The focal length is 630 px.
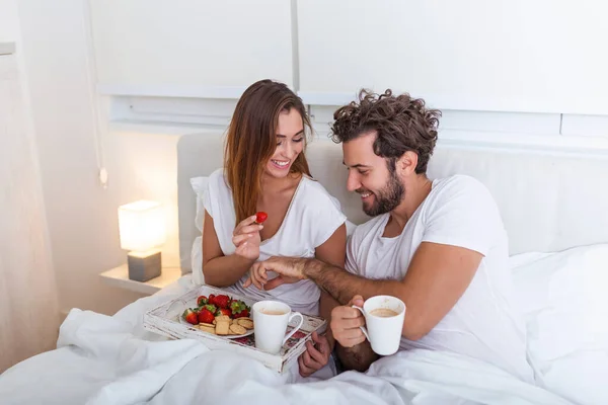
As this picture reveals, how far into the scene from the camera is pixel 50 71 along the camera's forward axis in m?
2.69

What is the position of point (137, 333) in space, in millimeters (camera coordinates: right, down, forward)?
(-478, 376, 1796)

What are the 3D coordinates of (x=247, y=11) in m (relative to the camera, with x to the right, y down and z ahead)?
(-0.21, -0.70, 2.29)

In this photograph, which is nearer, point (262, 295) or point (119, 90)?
point (262, 295)

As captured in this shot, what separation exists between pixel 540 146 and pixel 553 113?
4.1 inches

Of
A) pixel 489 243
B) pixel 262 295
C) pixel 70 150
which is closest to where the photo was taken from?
pixel 489 243

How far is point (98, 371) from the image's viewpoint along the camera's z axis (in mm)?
1579

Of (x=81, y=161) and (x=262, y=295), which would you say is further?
(x=81, y=161)

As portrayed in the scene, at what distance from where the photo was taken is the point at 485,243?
152 cm

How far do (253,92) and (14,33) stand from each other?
4.49ft

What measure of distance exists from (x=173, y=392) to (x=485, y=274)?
802mm

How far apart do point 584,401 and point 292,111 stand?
1055 millimetres

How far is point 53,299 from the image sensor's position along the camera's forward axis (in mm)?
2754

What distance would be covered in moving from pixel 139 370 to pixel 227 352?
21 centimetres

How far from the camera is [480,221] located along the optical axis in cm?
154

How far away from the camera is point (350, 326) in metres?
1.42

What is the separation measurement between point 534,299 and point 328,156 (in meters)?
0.76

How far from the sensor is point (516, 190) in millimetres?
1800

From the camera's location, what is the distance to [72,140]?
2781 millimetres

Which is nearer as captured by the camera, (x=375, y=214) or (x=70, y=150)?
(x=375, y=214)

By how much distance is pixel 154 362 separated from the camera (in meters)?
1.48

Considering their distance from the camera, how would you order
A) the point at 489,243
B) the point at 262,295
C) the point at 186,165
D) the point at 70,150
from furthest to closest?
the point at 70,150, the point at 186,165, the point at 262,295, the point at 489,243

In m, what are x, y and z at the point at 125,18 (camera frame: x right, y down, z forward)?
(-0.74, -0.76, 2.57)
